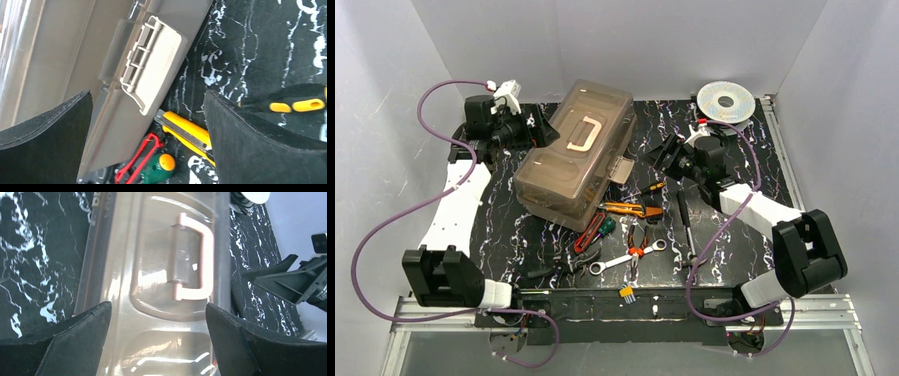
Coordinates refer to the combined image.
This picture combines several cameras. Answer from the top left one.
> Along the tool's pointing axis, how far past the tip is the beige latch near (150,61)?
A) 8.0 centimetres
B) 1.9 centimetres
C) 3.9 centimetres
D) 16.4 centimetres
A
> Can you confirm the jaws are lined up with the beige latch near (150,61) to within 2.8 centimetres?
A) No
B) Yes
A
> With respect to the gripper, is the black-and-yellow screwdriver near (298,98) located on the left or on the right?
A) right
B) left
A
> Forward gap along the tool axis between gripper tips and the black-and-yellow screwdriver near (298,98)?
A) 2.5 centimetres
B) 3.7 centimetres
A
